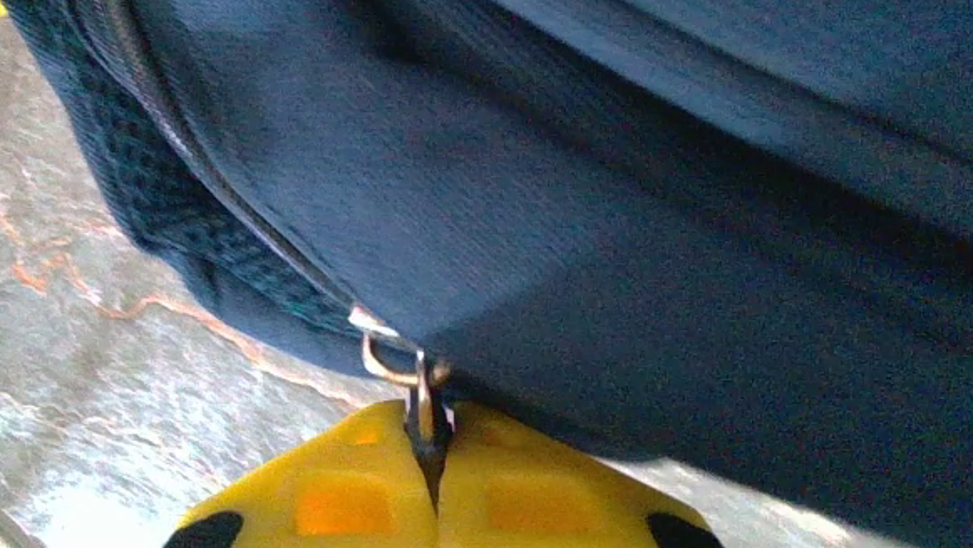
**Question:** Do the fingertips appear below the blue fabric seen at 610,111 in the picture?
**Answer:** Yes.

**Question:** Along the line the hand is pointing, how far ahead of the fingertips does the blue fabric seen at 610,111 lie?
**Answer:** Looks like 0.6 cm.

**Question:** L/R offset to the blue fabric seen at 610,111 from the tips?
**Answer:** 2.0 cm to the right.

